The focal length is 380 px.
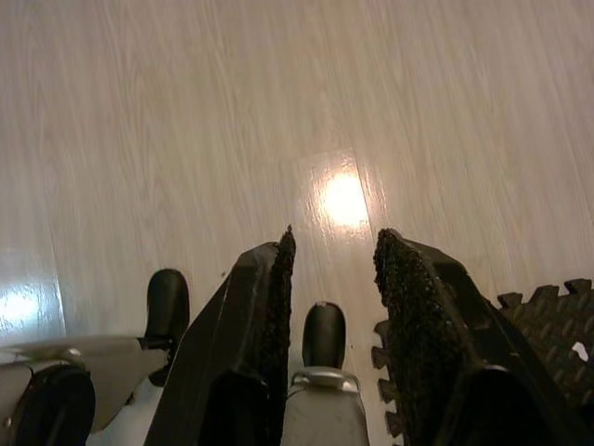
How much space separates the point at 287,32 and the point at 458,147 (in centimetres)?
36.4

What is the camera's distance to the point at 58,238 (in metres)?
0.657

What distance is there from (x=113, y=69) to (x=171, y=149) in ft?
0.606

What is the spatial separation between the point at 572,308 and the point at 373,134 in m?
0.411

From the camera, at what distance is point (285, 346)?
82 mm

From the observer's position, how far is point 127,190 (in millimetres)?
657

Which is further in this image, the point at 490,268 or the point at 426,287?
the point at 490,268

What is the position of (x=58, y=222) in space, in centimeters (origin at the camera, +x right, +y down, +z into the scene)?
(-41.6, 0.9, 65.9)

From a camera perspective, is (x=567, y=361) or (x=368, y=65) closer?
(x=567, y=361)

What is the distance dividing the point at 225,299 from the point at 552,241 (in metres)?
0.710

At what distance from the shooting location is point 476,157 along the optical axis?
64.6 centimetres

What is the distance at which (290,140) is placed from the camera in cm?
65.5

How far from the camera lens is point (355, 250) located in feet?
2.082

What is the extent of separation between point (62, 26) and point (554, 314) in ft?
3.165

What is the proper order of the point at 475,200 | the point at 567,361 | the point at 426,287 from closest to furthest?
the point at 426,287 → the point at 567,361 → the point at 475,200

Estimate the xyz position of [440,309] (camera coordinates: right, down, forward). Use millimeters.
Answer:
(26, 16, 66)

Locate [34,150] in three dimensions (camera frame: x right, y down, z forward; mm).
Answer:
(-467, -119, 672)

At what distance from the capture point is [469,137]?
0.650 m

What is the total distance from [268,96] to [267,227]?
0.231 metres

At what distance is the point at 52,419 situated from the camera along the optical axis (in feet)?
0.967

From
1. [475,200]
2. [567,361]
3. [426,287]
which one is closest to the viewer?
[426,287]

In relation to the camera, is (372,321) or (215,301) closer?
(215,301)

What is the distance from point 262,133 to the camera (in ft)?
2.155
